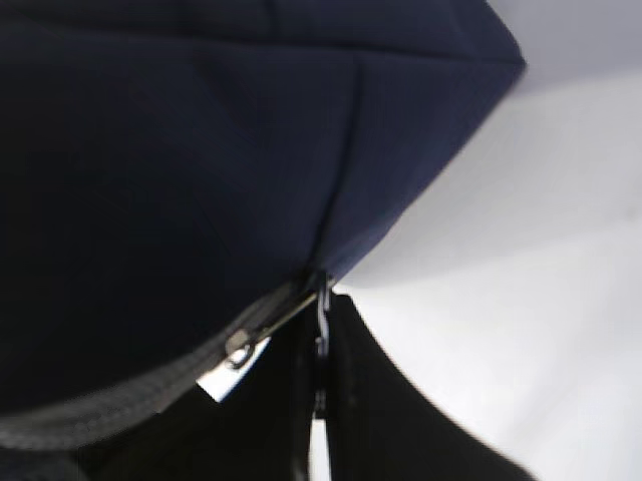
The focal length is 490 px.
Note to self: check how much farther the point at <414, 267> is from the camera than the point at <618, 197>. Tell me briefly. By about 4 centimetres.
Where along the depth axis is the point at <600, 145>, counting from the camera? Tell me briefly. Roughly 17 centimetres from the viewpoint.
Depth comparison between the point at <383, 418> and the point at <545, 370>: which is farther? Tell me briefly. The point at <545, 370> is further.
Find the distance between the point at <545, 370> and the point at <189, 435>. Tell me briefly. Around 16 centimetres, point to point.
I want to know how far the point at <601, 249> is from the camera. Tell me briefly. 17 centimetres from the camera.
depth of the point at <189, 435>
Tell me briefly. Estimated at 7 centimetres.
